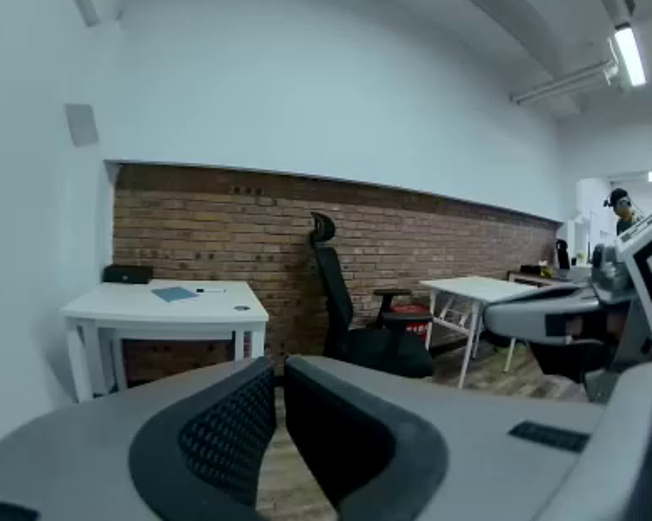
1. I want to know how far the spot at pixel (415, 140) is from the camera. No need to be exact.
Approx. 1.8 m
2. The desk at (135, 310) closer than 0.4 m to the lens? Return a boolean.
False
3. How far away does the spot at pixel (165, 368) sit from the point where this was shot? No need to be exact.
Approx. 1.3 m
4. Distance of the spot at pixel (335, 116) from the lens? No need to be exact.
Approx. 1.5 m
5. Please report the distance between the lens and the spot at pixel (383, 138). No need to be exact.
Approx. 1.7 m
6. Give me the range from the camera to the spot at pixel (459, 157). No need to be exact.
Approx. 2.0 m
